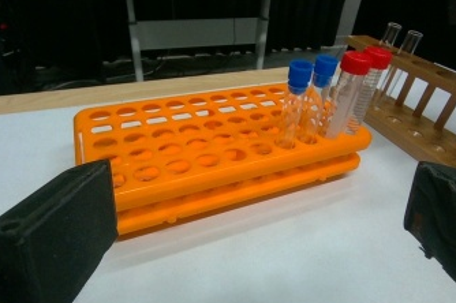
Can you measure the red cap at [355, 62] to the orange rack at [198, 161]? A rough figure will do.
Answer:
It comes to 13 centimeters.
Hey, how wide's the red cap at [355, 62]? A rough figure will do.
Answer:
2 centimeters, roughly.
How far away does the red cap at [355, 62] sit from the point where this was shot? A rough figure will do.
Answer:
Around 21 centimeters.
